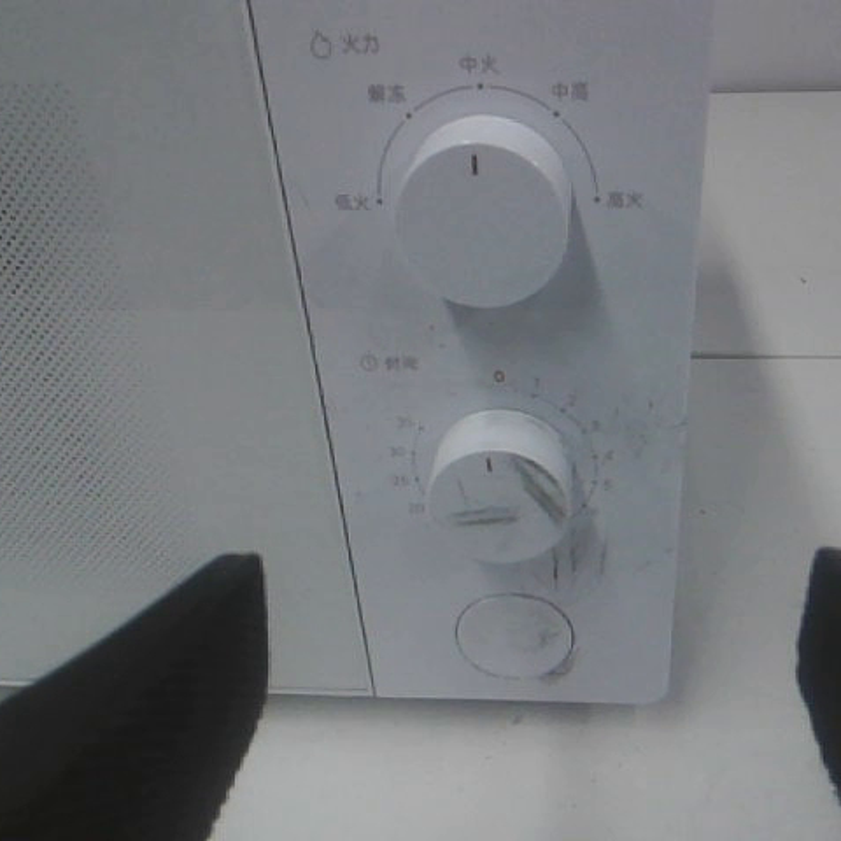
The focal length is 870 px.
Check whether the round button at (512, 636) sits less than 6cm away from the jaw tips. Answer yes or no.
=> no
